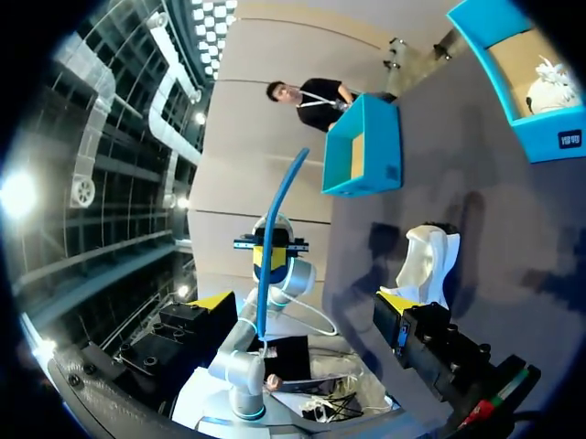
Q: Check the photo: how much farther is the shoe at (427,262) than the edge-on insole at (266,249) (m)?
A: 0.14 metres.
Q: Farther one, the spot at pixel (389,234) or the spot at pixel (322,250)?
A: The spot at pixel (322,250).
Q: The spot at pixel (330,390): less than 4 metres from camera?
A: Yep.
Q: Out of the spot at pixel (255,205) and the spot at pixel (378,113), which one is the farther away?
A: The spot at pixel (255,205).
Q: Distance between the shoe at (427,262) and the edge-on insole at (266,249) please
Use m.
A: 0.34 metres.
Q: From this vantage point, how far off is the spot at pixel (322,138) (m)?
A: 1.91 metres.
